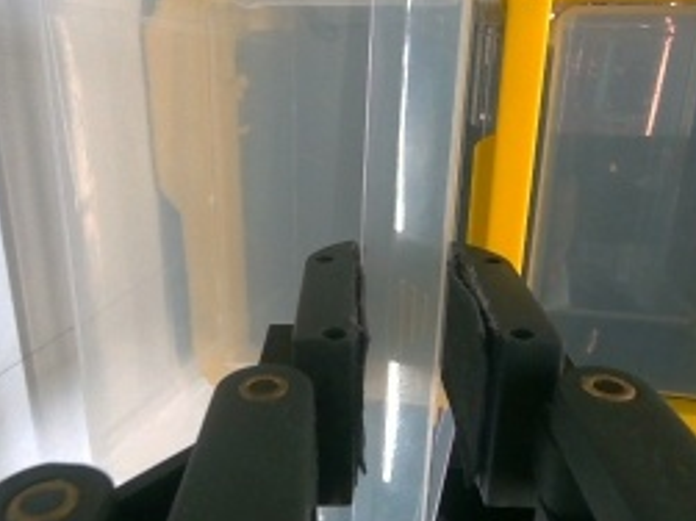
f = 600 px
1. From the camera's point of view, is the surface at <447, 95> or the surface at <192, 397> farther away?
The surface at <192, 397>.
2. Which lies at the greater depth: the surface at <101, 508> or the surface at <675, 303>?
The surface at <675, 303>.
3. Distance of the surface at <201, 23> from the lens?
185 mm.
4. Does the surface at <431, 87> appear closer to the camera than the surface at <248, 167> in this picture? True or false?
True.
